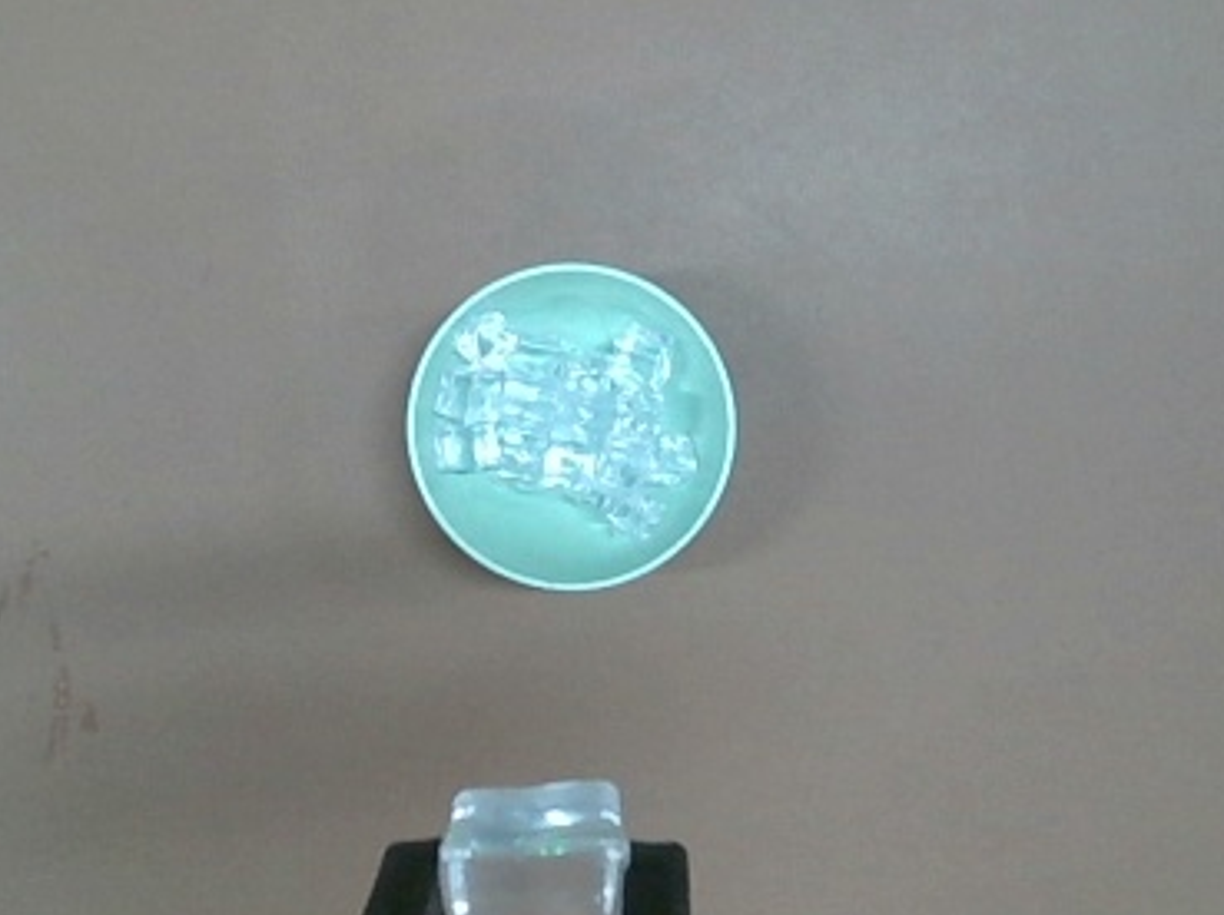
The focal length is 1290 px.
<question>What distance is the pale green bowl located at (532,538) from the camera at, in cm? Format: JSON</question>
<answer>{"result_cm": 55.5}</answer>
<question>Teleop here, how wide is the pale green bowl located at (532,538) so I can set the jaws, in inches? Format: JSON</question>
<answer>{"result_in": 5.3}</answer>
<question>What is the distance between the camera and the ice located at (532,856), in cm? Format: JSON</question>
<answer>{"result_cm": 15.2}</answer>
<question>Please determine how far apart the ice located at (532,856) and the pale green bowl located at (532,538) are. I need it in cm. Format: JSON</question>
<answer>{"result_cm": 40.4}</answer>
